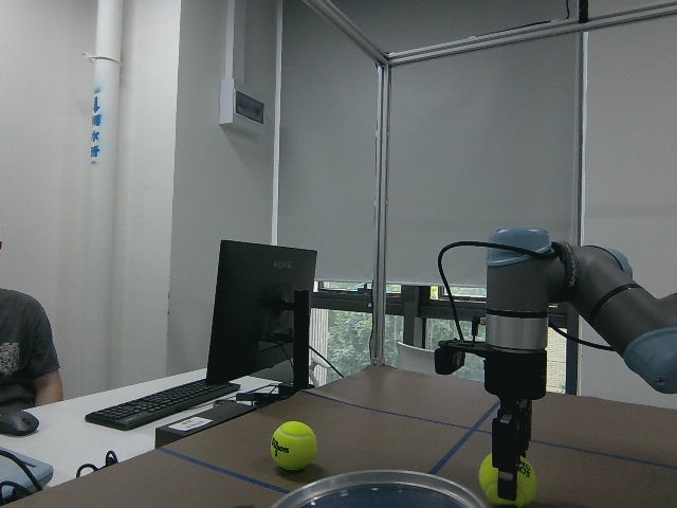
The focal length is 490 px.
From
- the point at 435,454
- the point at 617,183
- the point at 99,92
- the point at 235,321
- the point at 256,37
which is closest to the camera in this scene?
the point at 435,454

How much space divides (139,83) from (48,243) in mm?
943

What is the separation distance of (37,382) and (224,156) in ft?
5.074

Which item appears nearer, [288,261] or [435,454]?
[435,454]

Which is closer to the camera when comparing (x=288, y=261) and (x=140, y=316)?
(x=288, y=261)

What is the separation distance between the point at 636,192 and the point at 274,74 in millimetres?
2139

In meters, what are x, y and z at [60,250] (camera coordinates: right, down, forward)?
(-1.448, -0.030, 2.555)

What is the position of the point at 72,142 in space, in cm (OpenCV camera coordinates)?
(-140.1, -59.9, 258.0)

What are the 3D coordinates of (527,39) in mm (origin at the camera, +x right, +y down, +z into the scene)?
(494, -567, 1283)

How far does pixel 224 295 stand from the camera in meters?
1.075

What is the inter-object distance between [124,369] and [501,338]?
7.736ft

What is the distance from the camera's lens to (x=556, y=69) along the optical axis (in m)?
2.421

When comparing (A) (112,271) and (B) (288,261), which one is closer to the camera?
(B) (288,261)

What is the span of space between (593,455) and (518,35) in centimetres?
102.0

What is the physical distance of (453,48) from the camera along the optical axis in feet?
4.430

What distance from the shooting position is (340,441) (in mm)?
837

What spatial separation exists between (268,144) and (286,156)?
0.135 metres

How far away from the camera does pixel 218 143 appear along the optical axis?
8.782ft

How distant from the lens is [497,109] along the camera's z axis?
2540mm

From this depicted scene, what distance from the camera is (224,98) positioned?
2700 millimetres

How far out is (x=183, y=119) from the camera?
2457mm

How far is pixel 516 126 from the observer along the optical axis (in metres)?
2.499

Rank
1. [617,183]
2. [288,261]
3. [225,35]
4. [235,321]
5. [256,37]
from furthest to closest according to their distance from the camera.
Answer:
[256,37], [225,35], [617,183], [288,261], [235,321]
